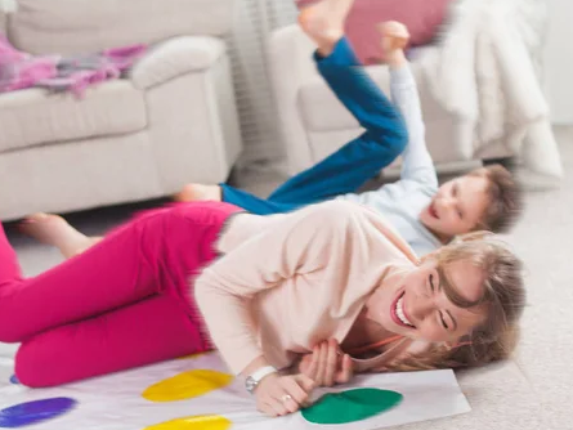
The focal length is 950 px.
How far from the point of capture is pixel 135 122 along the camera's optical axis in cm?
321

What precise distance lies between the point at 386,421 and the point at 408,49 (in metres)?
2.08

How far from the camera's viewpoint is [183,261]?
6.36ft

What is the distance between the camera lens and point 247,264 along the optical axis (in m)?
1.69

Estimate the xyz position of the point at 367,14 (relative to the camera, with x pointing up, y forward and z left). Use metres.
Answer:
(0.75, 3.54, -0.30)

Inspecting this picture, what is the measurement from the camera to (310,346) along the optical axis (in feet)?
5.80

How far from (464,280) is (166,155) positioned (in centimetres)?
189

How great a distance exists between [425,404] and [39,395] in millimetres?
805

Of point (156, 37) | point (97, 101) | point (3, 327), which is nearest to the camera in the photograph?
point (3, 327)

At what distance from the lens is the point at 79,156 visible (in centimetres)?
322

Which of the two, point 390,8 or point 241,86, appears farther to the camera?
point 241,86

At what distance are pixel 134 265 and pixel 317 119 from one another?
1.48 m

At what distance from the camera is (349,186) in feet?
8.48

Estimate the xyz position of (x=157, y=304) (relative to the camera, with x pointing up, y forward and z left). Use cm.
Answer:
(-19, 199, 27)

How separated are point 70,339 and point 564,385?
3.26 ft

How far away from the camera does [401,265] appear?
1710 mm

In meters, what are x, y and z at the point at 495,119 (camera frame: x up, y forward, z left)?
(0.32, 3.20, -0.70)

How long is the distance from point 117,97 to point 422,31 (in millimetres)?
1143

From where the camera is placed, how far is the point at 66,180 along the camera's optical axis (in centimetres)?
321

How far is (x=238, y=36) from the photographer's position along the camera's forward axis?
421cm

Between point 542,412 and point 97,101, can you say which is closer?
point 542,412

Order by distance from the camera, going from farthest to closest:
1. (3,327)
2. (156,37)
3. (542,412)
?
(156,37), (3,327), (542,412)

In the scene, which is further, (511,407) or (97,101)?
(97,101)
